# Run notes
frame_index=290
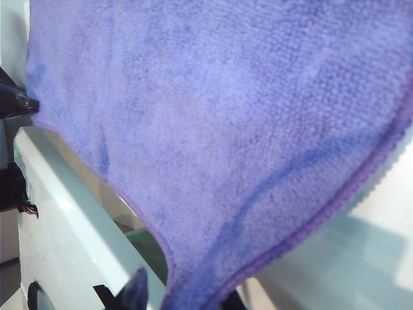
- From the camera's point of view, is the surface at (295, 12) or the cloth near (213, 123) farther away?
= cloth near (213, 123)
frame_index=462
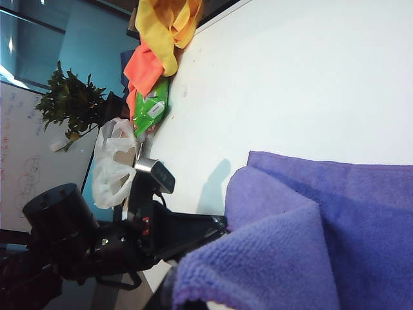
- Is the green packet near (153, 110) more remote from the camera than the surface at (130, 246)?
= yes
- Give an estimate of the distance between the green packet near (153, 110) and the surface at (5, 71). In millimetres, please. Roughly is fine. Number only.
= 2752
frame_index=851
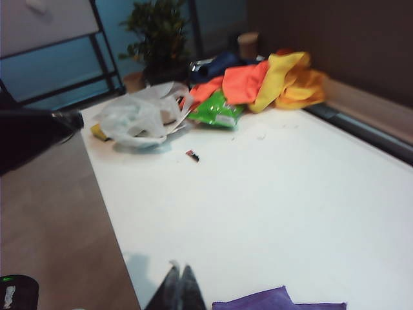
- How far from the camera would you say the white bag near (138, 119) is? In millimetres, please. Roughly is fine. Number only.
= 742
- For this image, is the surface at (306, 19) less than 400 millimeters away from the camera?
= no
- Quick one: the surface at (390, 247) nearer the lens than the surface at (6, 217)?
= yes
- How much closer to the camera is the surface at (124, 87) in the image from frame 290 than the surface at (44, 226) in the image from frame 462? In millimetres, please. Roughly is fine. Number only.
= 143
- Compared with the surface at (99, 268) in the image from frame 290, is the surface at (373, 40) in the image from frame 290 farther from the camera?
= no
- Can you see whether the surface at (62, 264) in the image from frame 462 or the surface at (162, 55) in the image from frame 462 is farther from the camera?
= surface at (162, 55) in the image from frame 462
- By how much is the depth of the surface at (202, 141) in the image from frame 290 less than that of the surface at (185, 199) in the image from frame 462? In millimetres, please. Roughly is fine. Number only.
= 399
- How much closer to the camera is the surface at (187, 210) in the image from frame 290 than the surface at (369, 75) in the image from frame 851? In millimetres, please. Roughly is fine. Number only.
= 571
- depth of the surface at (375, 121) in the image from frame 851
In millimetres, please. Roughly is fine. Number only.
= 710
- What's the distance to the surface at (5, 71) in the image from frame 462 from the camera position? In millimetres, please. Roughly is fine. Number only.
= 2729
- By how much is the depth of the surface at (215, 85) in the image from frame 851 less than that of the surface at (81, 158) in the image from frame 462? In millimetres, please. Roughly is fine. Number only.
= 1803
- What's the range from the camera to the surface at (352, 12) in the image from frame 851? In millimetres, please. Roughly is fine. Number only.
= 683
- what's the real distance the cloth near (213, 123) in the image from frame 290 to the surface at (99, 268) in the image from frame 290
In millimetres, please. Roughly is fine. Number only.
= 210
